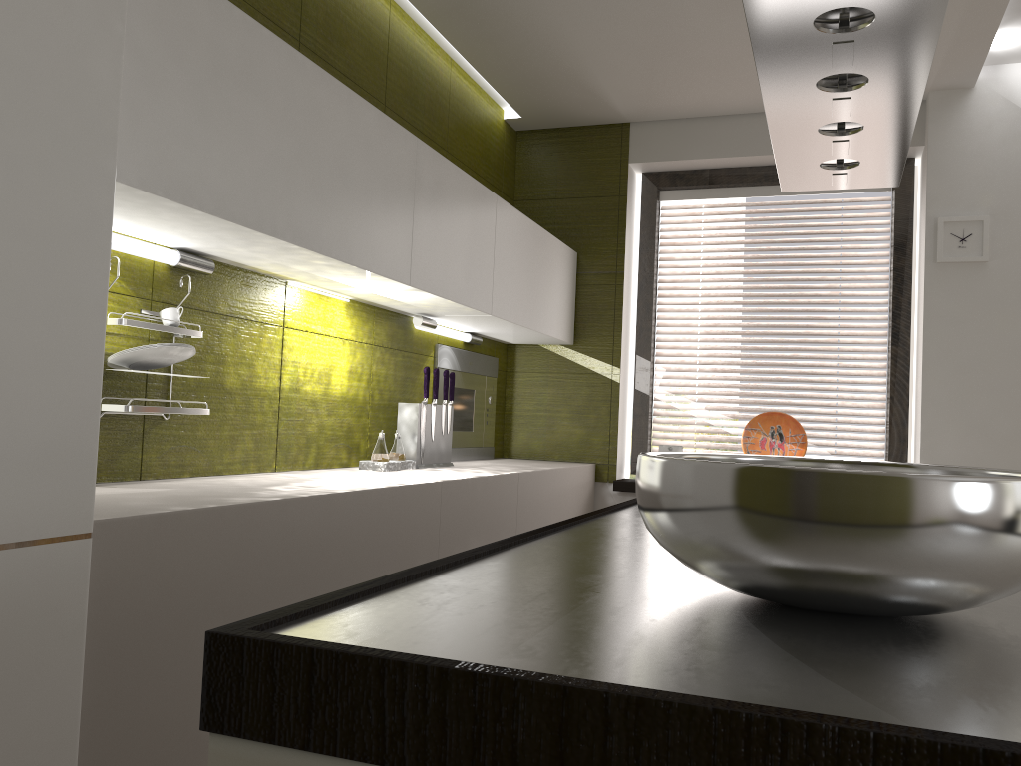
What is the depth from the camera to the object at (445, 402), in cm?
321.0
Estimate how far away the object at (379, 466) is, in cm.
283.2
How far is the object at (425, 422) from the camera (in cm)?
305.0
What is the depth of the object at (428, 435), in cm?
316.1
